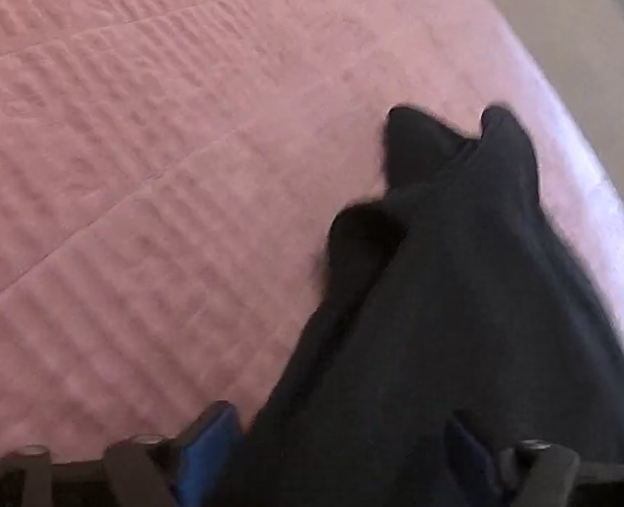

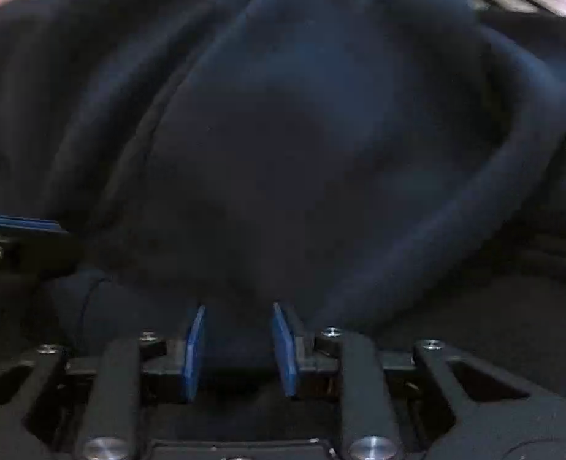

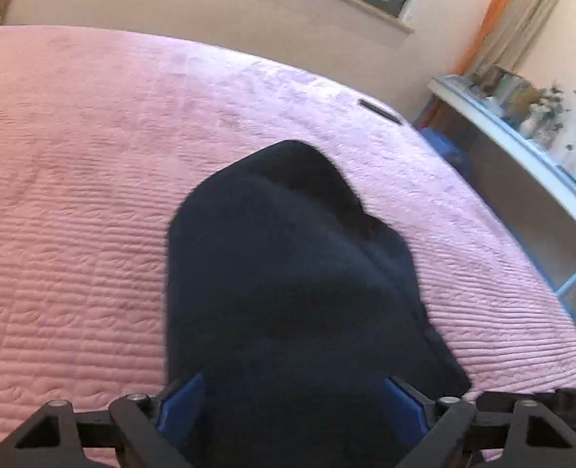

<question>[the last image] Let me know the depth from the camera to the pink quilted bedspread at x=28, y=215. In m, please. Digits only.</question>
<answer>0.269</answer>
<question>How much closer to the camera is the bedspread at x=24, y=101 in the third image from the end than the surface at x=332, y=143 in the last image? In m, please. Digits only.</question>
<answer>0.535</answer>
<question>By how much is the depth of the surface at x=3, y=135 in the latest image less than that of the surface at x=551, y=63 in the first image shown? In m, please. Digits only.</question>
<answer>1.408</answer>
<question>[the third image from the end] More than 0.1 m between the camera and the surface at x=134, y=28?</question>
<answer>Yes</answer>
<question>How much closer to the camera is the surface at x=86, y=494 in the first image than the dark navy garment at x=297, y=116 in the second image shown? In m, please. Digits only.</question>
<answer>0.101</answer>
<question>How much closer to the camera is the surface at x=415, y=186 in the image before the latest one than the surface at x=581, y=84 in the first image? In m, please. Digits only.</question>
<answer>1.580</answer>
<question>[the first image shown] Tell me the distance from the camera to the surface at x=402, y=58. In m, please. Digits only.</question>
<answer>0.392</answer>
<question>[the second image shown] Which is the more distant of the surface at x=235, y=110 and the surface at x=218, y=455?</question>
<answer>surface at x=235, y=110</answer>
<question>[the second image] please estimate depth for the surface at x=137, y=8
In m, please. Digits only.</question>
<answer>0.215</answer>
